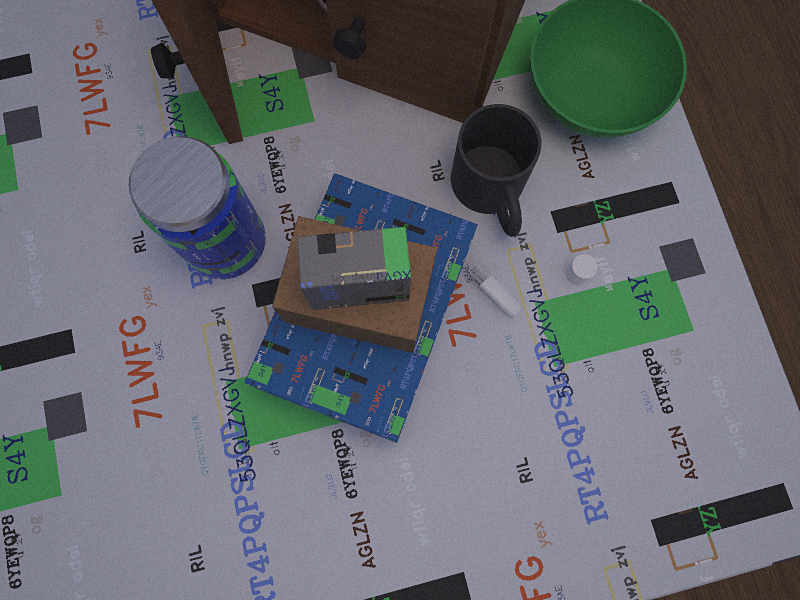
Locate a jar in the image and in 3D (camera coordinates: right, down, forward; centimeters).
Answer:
(197, 206), at (-14.3, -6.6, 47.4)

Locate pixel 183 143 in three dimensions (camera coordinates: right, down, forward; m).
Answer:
(-0.156, -0.113, 0.485)

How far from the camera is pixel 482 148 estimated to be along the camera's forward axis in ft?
2.085

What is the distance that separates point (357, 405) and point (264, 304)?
14.2 cm

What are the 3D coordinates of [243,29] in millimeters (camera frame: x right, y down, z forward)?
(-155, -268, 665)

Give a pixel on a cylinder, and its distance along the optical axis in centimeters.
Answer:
(581, 269), 58.8 centimeters

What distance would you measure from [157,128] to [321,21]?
189 mm

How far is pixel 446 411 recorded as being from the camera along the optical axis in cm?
58.5

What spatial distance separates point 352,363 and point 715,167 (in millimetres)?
1398

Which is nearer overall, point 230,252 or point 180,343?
point 230,252

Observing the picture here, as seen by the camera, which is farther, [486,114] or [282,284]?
[486,114]

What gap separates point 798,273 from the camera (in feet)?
5.126

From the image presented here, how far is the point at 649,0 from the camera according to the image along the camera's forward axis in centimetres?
172.1

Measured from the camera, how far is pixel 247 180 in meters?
0.631

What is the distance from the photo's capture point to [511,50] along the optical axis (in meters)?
0.663

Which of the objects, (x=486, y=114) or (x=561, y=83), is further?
(x=561, y=83)

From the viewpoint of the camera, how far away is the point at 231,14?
2.157 ft

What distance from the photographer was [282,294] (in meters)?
0.482

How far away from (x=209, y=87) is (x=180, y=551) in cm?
38.1
